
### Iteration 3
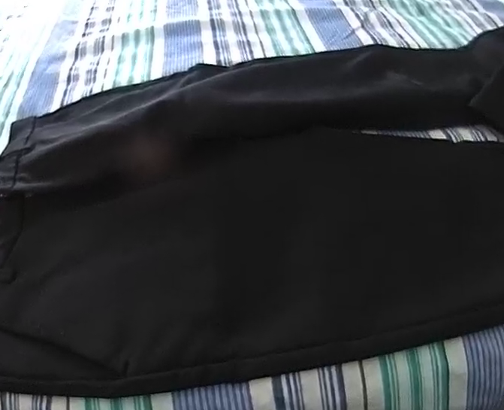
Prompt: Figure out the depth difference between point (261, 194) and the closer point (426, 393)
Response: 9.3 centimeters

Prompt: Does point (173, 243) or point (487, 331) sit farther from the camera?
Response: point (173, 243)


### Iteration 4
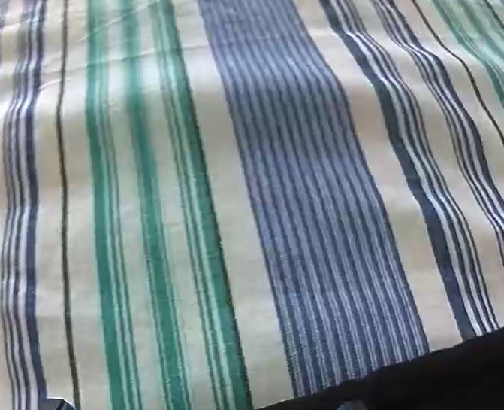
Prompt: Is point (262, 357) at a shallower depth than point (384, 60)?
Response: yes


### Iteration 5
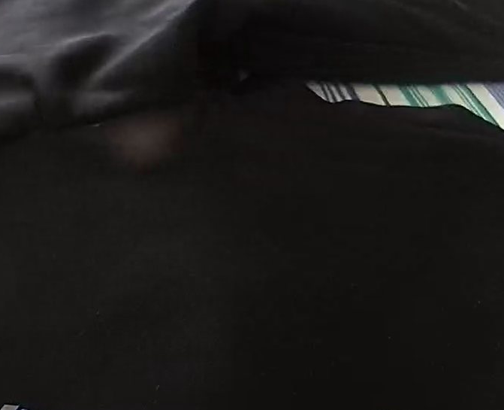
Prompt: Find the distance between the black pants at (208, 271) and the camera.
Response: 12.4 centimeters

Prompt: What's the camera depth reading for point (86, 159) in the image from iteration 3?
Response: 40.3 centimeters

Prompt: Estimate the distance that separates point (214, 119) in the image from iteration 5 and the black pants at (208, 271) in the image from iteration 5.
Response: 6.2 centimeters

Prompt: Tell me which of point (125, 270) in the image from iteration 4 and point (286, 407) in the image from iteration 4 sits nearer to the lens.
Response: point (286, 407) in the image from iteration 4

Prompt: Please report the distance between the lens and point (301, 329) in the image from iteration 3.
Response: 30.0 centimeters

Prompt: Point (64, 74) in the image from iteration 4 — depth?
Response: 21.5 centimeters

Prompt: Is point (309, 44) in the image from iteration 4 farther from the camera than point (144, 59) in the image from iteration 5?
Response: yes

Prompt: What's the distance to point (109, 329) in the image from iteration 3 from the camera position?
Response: 30.7 centimeters

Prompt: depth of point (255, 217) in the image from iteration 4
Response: 17.7 centimeters

